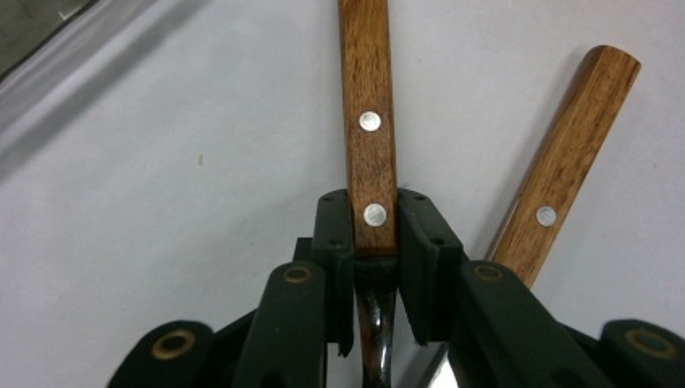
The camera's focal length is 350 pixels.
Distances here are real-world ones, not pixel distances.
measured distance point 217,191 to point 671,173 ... 15.1 cm
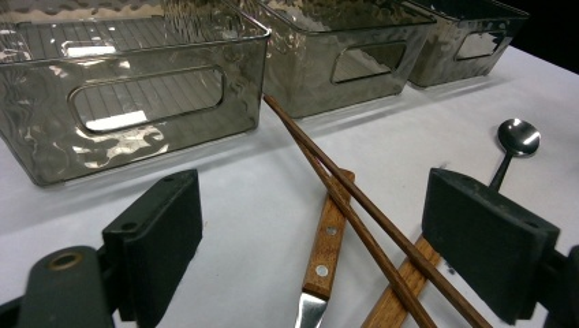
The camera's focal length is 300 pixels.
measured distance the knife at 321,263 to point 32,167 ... 16.3 cm
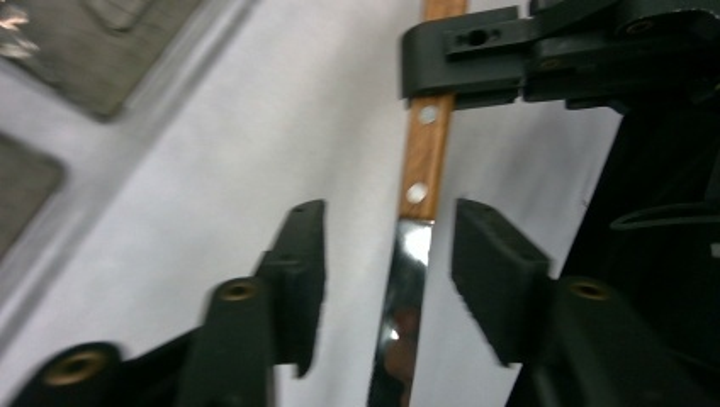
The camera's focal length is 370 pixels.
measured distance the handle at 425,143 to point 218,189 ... 11.3 cm
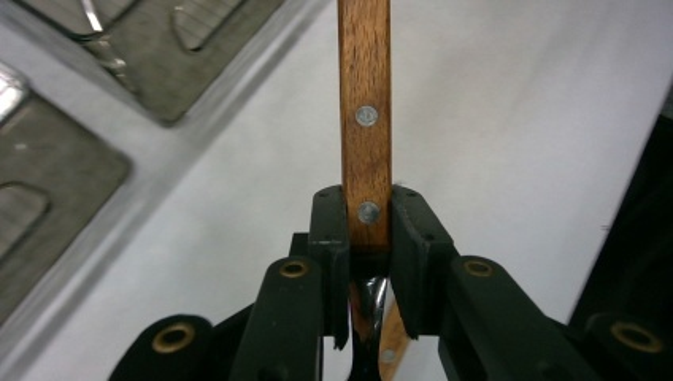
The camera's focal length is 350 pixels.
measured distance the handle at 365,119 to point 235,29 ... 15.8 cm
